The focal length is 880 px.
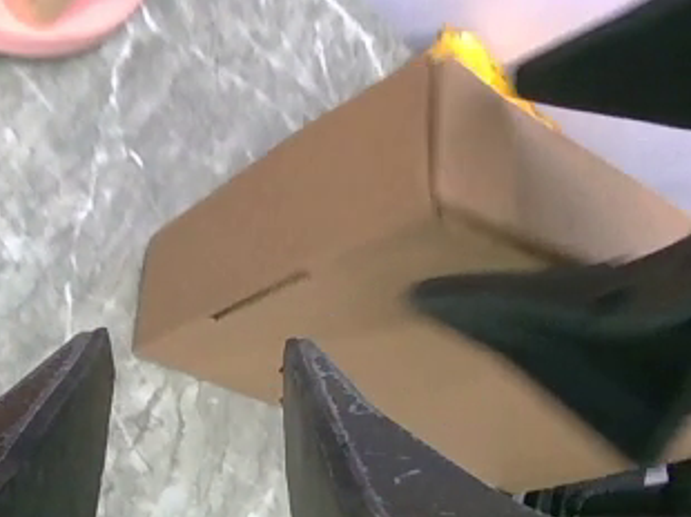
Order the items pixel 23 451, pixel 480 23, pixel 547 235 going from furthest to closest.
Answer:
pixel 480 23 > pixel 547 235 > pixel 23 451

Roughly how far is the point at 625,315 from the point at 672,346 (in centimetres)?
2.6

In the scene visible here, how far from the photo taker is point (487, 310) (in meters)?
0.240

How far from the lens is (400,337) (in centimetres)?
34.8

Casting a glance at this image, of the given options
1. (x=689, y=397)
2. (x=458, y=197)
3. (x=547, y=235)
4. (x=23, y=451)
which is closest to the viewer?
(x=23, y=451)

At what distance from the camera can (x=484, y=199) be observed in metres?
0.279

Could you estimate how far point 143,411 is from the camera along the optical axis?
0.379m

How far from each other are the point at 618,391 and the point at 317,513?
152 millimetres

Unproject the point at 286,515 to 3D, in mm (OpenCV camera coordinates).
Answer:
(-28, 121, 411)

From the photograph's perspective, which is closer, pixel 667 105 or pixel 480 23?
pixel 667 105

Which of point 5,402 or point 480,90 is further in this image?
point 480,90

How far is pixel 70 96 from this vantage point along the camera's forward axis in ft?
1.357

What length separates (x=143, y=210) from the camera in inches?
16.52

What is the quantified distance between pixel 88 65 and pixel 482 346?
27.0cm

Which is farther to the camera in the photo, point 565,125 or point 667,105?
point 565,125

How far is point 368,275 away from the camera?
0.305m

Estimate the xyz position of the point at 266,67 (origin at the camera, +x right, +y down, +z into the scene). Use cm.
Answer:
(-4.8, -11.5, 52.3)

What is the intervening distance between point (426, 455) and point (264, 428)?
0.334m

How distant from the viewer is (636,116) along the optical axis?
0.295 m

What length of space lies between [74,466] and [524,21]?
593 millimetres

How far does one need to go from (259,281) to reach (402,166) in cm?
7.8

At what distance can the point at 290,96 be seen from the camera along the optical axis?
1.730 feet

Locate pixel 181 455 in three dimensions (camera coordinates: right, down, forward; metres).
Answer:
(-0.073, 0.088, 0.383)
